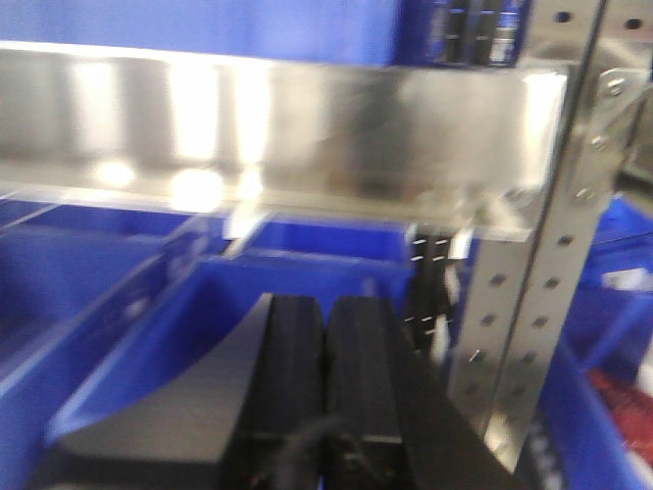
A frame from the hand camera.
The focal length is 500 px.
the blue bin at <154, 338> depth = 0.790m
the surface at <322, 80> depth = 0.308m
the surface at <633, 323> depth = 0.876m
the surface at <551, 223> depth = 0.493m
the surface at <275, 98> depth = 0.312m
